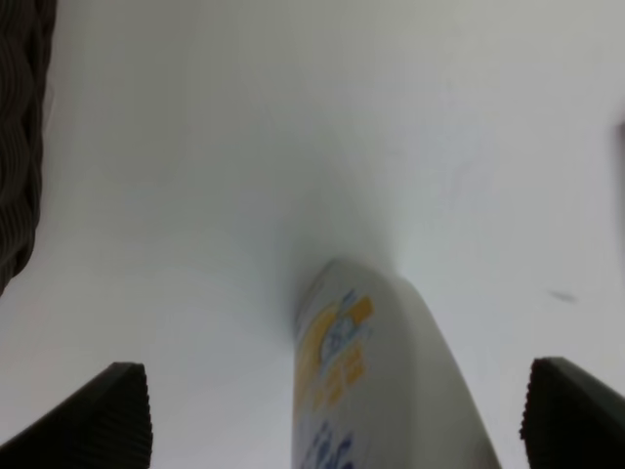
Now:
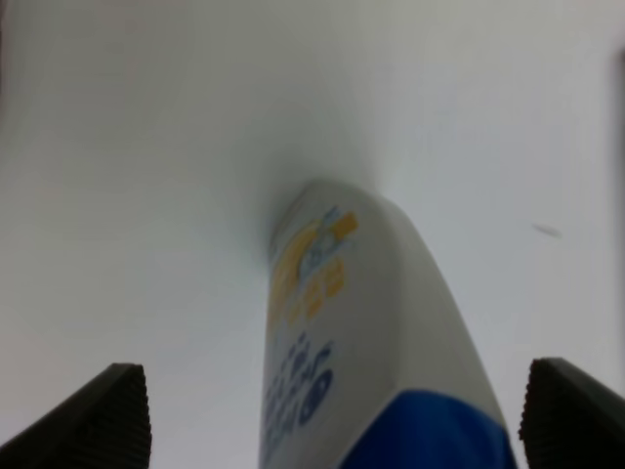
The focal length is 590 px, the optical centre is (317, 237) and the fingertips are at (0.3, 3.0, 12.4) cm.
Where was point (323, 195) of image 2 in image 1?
[342, 277]
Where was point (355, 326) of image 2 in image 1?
[374, 417]
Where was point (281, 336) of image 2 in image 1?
[306, 421]
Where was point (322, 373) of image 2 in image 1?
[344, 465]
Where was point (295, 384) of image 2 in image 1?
out of view
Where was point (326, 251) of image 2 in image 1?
[345, 336]
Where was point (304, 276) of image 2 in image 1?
[325, 360]
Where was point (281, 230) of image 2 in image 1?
[304, 308]
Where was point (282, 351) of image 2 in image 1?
[307, 437]
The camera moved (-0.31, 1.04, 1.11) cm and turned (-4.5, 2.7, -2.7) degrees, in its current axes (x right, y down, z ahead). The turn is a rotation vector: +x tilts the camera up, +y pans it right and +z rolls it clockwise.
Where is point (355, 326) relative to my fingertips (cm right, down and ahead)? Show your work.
In image 1: (374, 417)
Lens distortion: small
With the camera's turn undone = (374, 417) rotated by (4.5, -2.7, 2.7) degrees = (338, 369)
Parallax in y = 369 − 326 = 43 px
Pixels from centre = 369 − 237 = 132 px
Depth = (focal length × move down − pixels from centre × move ahead) ÷ parallax = (590 × 1.04 − 132 × 1.11) ÷ 43 = (613.6 − 146.52) ÷ 43 = 467.08 ÷ 43 = 10.9 cm
Right of the camera = (x − centre x) × depth ÷ focal length = (355 − 317) × 10.9 ÷ 590 = 0.7 cm
Down from the camera = (y − centre y) × depth ÷ focal length = (326 − 237) × 10.9 ÷ 590 = 1.6 cm
Offset = (right, down, depth) − fingertips = (0.7, 1.6, 10.9) − (0.3, 3.0, 12.4) = (0.4, -1.4, -1.5) cm
Would the fingertips close on that exact spot? no
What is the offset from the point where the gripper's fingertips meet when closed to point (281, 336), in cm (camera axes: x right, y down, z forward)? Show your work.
In image 1: (306, 421)
Lens distortion: small
With the camera's turn undone = (306, 421) rotated by (4.5, -2.7, 2.7) degrees = (271, 370)
Parallax in y = 370 − 336 = 34 px
Pixels from centre = 370 − 237 = 133 px
Depth = (focal length × move down − pixels from centre × move ahead) ÷ parallax = (590 × 1.04 − 133 × 1.11) ÷ 34 = (613.6 − 147.63) ÷ 34 = 465.97 ÷ 34 = 13.7 cm
Right of the camera = (x − centre x) × depth ÷ focal length = (281 − 317) × 13.7 ÷ 590 = -0.8 cm
Down from the camera = (y − centre y) × depth ÷ focal length = (336 − 237) × 13.7 ÷ 590 = 2.3 cm
Offset = (right, down, depth) − fingertips = (-0.8, 2.3, 13.7) − (0.3, 3.0, 12.4) = (-1.1, -0.7, 1.3) cm
Would the fingertips close on that exact spot? no
